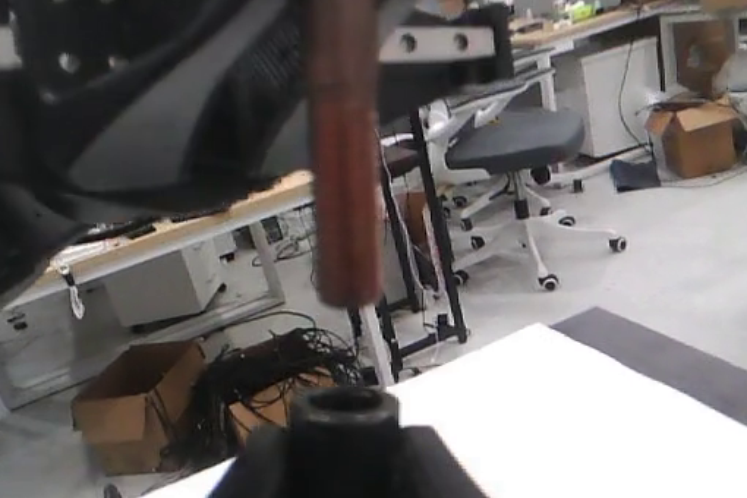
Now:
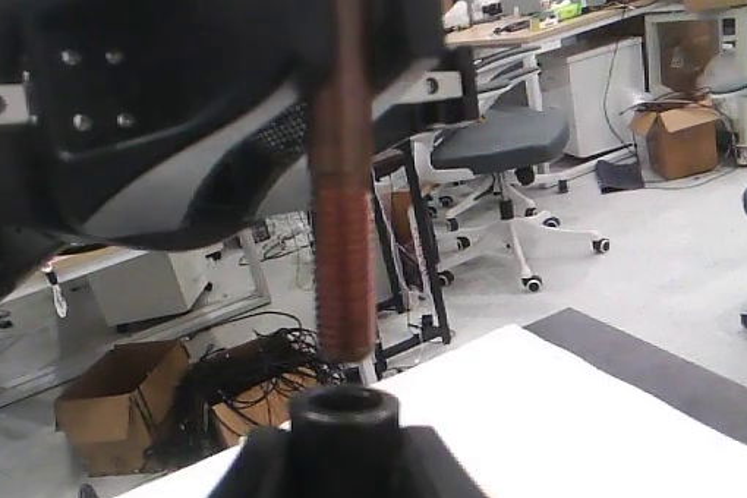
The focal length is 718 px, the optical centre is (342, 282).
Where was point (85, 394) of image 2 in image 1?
[102, 395]
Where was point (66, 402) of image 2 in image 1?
[83, 402]
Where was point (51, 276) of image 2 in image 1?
[69, 277]
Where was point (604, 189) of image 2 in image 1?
[619, 188]
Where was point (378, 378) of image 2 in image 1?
[394, 378]
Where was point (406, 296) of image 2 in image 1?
[421, 295]
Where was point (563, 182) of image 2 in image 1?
[578, 181]
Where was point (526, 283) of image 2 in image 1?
[542, 282]
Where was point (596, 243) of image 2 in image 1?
[613, 242]
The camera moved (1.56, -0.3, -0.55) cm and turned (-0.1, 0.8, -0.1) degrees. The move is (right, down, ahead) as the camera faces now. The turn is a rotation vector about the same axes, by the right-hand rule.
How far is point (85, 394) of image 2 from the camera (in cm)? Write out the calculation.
In image 1: (102, 395)
Lens distortion: small
With the camera's turn undone = (102, 395) rotated by (0.1, -0.8, 0.1) degrees = (91, 394)
Disparity in x = 91 - 85 = 6 px, too small to triangulate
Depth by eye ~ 212.9 cm
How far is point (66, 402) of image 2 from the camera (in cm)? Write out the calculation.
In image 1: (83, 402)
Lens distortion: small
With the camera's turn undone = (83, 402) rotated by (0.1, -0.8, 0.1) degrees = (71, 401)
Disparity in x = 71 - 66 = 5 px, too small to triangulate
Depth by eye ~ 202.6 cm
